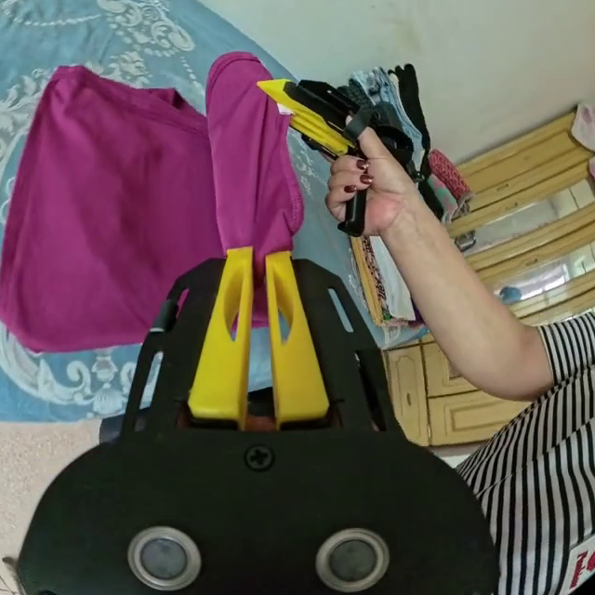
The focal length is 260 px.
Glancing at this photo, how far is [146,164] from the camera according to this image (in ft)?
1.168

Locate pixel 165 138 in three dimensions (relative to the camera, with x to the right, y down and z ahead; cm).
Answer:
(-25.2, -30.4, 39.8)

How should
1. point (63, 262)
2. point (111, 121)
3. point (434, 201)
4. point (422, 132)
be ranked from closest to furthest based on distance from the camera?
point (63, 262)
point (111, 121)
point (422, 132)
point (434, 201)

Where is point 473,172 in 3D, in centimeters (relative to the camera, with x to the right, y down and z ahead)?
(183.8, -116.6, 213.1)

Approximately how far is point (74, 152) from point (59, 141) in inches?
1.30

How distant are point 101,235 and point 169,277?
0.118 m

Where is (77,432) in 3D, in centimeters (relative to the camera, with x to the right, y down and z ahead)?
(-82.3, 57.7, 71.4)

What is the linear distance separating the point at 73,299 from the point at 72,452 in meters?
0.963

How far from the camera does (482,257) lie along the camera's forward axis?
2.199m

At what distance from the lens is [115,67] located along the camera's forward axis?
32.0cm

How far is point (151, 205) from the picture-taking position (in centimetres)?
35.4

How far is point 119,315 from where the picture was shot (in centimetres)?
27.8

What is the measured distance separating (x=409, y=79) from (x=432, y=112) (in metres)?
0.814

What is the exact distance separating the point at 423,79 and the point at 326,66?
723mm

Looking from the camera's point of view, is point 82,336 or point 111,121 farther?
point 111,121

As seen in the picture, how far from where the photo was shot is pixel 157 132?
0.385m

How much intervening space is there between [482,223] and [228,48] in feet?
8.107

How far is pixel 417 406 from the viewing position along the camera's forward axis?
233.2 cm

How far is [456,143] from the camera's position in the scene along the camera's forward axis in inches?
77.29

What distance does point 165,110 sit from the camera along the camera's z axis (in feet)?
1.304

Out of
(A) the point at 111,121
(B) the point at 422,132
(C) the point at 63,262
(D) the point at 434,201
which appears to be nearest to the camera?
(C) the point at 63,262

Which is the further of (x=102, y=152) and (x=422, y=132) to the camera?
(x=422, y=132)
